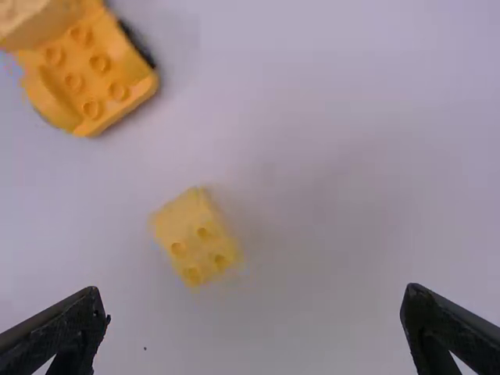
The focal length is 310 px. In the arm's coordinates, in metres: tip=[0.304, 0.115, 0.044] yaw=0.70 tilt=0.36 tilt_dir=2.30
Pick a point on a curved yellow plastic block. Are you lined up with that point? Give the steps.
Curved yellow plastic block: pixel (188, 226)
Going straight down, the gripper lands at: (254, 236)
Error right in the picture: about -0.034 m
Error up in the picture: about 0.011 m
Picture right, in the arm's axes = (cos(yaw), sin(yaw)) = (cos(0.70), sin(0.70)) = (0.765, 0.644)
Picture up, in the arm's axes = (-sin(yaw), cos(yaw)) = (-0.644, 0.765)
Move = error right * picture right + error up * picture up = -0.034 * (0.765, 0.644) + 0.011 * (-0.644, 0.765) = (-0.033, -0.013) m
Target = tip + move = (0.304, 0.115) + (-0.033, -0.013) = (0.271, 0.102) m
Distance to move = sqrt((-0.033)^2 + (-0.013)^2) = 0.035 m
Lined up (within 0.02 m)? 0.035 >= 0.02, so no
